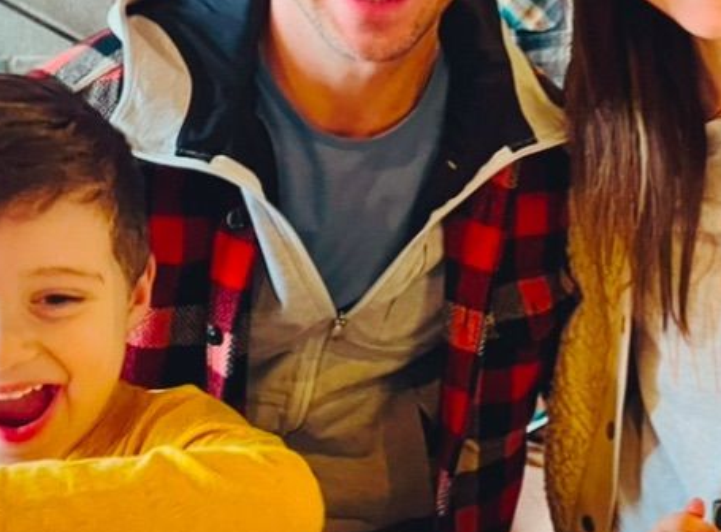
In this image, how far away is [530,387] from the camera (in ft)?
5.91

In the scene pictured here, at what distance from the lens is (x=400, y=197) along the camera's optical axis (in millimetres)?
1721

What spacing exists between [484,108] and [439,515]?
1.79ft

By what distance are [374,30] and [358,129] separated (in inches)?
6.3

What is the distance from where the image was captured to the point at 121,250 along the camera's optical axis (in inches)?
51.9

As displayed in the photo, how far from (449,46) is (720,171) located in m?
0.40

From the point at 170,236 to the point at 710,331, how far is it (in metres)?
0.71

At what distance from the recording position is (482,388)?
1.76m

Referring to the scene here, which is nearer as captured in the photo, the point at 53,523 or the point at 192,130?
the point at 53,523

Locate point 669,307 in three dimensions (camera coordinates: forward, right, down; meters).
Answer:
(1.70, 0.41, 0.06)

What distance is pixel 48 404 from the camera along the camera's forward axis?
127 cm

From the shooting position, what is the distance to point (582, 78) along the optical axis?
1728 mm

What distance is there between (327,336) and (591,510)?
0.46 m

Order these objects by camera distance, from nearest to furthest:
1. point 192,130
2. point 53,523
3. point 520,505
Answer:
point 53,523 → point 192,130 → point 520,505

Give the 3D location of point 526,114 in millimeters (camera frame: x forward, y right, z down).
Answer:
(1716, 219, -199)

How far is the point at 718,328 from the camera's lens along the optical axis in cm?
170

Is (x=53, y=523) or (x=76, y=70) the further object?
(x=76, y=70)

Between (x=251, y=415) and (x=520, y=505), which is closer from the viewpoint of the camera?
(x=251, y=415)

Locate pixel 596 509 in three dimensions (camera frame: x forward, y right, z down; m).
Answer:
(1.83, 0.33, 0.34)

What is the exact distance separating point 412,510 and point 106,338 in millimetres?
656

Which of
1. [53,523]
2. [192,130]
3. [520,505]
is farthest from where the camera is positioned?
[520,505]

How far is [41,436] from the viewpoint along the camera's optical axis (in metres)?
1.27

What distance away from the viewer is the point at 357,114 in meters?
1.72
